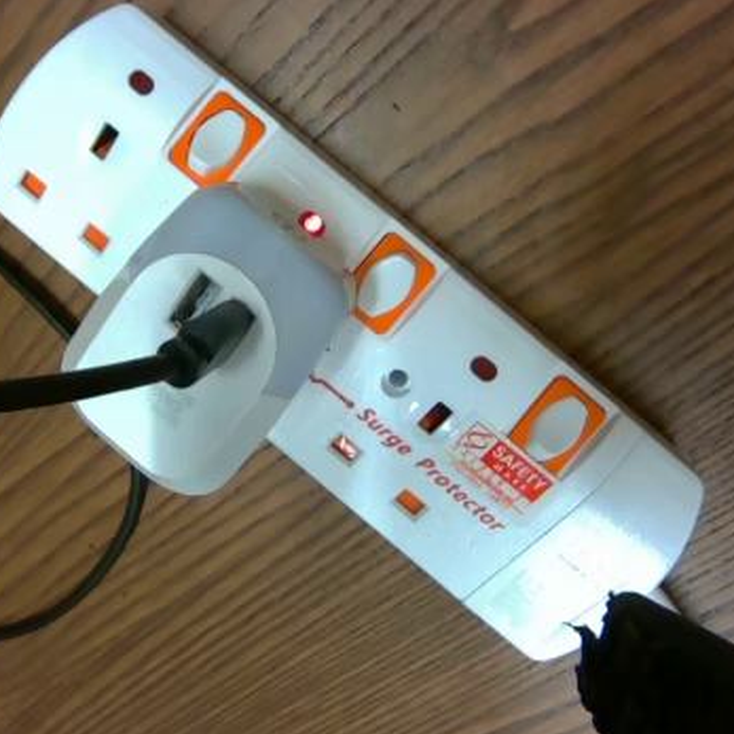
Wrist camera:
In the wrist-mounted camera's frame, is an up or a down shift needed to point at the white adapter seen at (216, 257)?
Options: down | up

up

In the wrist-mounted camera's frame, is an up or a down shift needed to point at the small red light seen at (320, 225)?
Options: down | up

up

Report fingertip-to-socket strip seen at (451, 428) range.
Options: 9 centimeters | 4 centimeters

9 centimeters

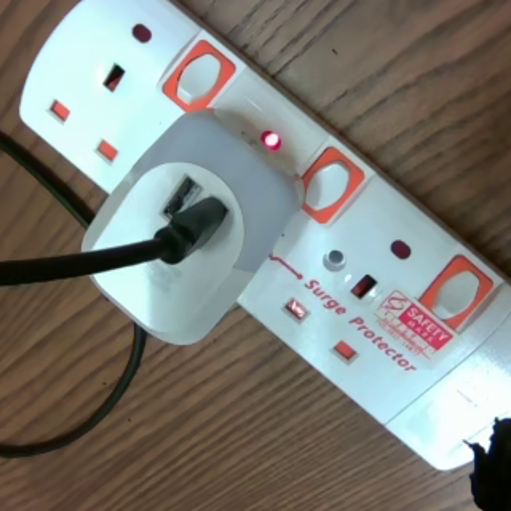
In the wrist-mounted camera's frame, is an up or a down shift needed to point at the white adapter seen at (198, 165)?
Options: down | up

up

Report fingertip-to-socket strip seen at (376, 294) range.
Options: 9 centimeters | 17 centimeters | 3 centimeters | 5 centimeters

9 centimeters

